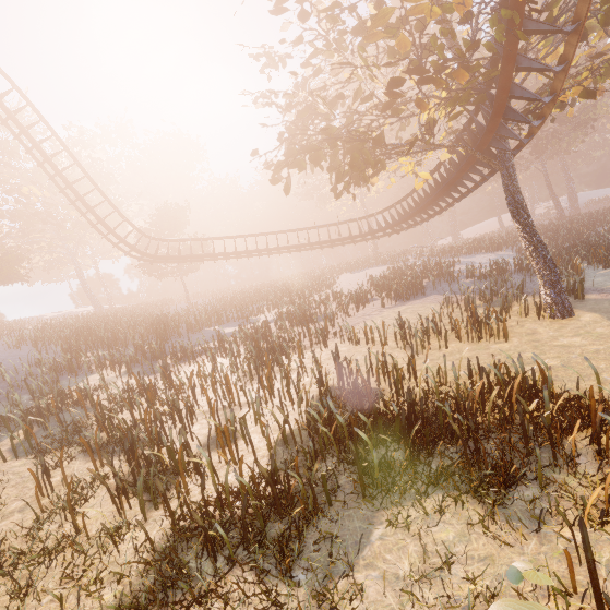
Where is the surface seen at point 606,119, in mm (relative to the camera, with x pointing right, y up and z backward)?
(51141, 31255, -58880)

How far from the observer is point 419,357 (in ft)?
38.5

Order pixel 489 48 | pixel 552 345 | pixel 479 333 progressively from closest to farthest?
pixel 489 48 → pixel 552 345 → pixel 479 333

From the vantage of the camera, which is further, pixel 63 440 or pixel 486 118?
pixel 486 118

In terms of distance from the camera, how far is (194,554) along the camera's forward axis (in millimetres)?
5528

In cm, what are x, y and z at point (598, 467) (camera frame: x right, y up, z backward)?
(464, -258, -525)

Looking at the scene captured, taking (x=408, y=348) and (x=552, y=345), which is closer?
(x=552, y=345)

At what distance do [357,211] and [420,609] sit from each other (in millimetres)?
75363

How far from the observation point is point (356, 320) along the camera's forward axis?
59.9 feet

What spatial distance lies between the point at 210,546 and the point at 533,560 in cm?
454

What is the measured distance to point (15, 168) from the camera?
37.8 metres

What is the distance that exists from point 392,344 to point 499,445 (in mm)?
7308

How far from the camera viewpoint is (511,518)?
509 centimetres

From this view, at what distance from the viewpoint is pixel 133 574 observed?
5.39 m

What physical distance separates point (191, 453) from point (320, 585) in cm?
365

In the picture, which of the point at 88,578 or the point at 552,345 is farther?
the point at 552,345

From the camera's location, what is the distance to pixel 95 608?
16.2 feet

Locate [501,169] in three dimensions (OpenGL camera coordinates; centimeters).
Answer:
(727, 495, -1287)

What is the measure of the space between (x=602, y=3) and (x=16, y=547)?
17809 mm

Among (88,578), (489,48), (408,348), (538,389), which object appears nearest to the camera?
(88,578)

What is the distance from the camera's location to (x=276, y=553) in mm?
5073

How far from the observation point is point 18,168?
38.2m

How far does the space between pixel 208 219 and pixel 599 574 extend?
7167cm
